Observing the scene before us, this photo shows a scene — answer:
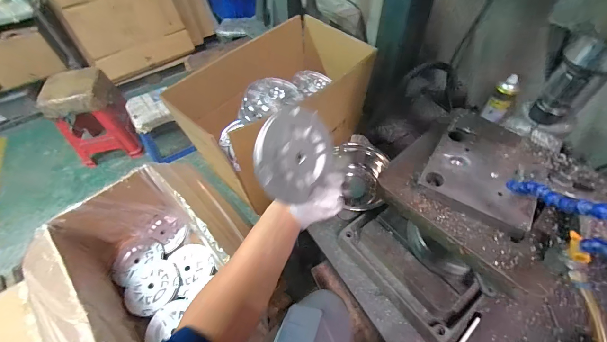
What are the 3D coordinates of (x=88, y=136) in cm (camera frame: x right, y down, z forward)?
(-132.7, -21.5, 172.2)

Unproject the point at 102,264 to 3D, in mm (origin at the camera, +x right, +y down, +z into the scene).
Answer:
(-551, 257, 767)

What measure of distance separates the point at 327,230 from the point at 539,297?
490 mm

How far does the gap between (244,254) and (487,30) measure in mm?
1219

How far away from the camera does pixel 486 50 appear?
3.555 ft

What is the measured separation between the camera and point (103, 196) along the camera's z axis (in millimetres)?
695

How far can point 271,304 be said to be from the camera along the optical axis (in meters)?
1.14

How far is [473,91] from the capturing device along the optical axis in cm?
115.6

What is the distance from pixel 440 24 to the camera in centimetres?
116.9

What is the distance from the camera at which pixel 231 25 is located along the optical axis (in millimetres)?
2078

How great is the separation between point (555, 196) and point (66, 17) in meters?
2.35

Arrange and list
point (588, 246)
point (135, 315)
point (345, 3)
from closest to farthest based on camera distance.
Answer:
1. point (588, 246)
2. point (135, 315)
3. point (345, 3)

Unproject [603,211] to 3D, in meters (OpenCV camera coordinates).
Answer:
(0.272, 0.036, 0.253)

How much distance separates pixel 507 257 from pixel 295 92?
53.1 cm

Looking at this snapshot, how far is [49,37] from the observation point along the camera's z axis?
5.450ft

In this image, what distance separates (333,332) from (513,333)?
376 mm

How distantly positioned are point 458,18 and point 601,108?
573 mm

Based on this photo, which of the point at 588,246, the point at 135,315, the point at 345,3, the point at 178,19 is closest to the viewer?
the point at 588,246

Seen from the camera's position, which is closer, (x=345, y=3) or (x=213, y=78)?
(x=213, y=78)

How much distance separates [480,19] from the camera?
41.93 inches

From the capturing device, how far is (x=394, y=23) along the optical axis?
0.77m

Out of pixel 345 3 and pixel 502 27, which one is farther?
pixel 345 3

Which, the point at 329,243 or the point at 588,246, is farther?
the point at 329,243
